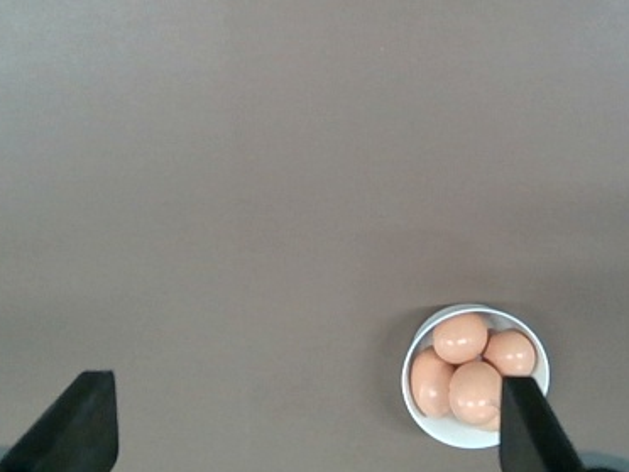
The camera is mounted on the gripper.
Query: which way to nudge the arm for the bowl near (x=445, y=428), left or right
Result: Right.
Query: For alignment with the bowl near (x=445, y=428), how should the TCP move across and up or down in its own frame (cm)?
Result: 8.5 centimeters to the right / 20.4 centimeters down.
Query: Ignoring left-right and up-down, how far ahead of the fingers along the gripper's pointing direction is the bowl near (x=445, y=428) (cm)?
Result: 34.0 centimeters.
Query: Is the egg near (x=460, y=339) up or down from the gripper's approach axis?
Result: Down.
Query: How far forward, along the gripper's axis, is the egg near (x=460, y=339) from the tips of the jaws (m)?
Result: 0.336 meters.
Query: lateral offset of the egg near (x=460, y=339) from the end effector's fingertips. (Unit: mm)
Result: 95 millimeters to the right.
